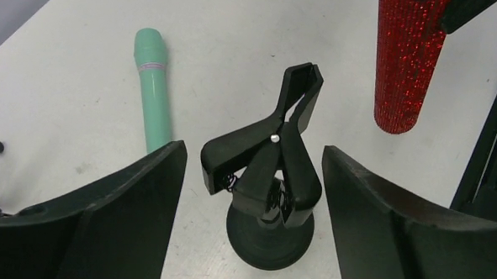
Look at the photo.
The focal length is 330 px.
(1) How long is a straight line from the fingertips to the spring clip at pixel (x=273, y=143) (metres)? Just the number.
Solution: 0.013
